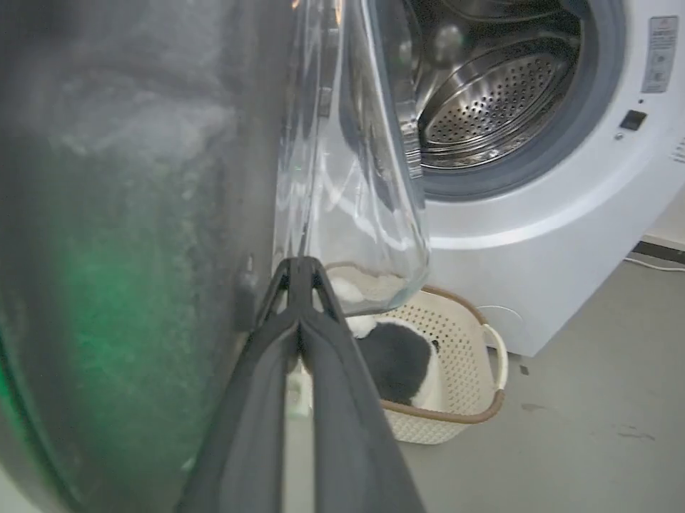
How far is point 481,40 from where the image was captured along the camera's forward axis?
0.709m

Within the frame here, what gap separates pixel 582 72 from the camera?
1.387 feet

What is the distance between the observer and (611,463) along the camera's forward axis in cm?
61.5

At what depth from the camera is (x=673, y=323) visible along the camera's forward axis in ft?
2.973

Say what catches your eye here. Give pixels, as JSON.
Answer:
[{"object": "glass bowl", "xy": [355, 213]}]

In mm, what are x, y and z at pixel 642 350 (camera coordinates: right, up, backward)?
(671, -212, -822)

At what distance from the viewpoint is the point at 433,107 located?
2.648 feet

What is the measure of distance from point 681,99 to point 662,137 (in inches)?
1.78

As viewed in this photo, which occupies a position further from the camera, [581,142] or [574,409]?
[574,409]

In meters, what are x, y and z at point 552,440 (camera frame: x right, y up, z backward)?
(0.362, -0.320, -0.631)

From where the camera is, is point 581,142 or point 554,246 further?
point 554,246

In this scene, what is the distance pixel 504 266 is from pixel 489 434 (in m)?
0.292

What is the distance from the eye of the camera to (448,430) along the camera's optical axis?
0.496m

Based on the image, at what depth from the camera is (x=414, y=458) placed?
1.846 ft

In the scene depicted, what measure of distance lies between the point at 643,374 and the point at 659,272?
45.5 centimetres

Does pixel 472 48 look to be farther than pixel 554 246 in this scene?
Yes

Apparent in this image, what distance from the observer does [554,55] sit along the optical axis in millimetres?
662

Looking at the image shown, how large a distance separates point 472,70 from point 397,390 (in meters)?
0.656
